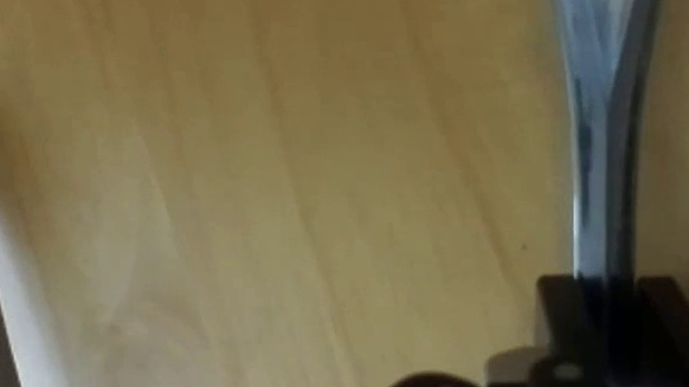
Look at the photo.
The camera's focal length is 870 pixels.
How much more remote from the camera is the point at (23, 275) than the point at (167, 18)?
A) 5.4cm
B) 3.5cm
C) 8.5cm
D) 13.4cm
A)
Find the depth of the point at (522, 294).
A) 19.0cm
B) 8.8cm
A)
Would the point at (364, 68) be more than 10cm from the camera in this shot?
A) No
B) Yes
B)
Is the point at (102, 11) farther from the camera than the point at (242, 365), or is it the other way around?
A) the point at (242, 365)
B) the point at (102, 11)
B)
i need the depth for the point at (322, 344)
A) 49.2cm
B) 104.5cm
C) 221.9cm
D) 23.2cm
D)
